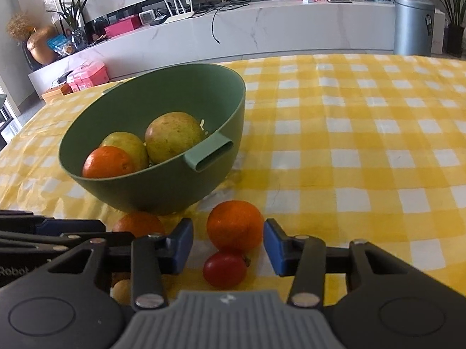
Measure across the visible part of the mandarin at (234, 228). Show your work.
Actual size: about 3.6 cm
Edges: (232, 250), (238, 200)
Apparent size = sqrt((238 - 232)^2 + (250 - 200)^2) = 50 px
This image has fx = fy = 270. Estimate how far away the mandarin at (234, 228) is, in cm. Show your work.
Depth = focal length * actual size / apparent size = 270 * 3.6 / 50 = 19.4 cm
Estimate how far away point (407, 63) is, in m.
0.384
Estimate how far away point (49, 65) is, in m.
1.832
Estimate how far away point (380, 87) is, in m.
0.339
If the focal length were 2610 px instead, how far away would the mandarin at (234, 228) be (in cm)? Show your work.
Depth = focal length * actual size / apparent size = 2610 * 3.6 / 50 = 187.9 cm
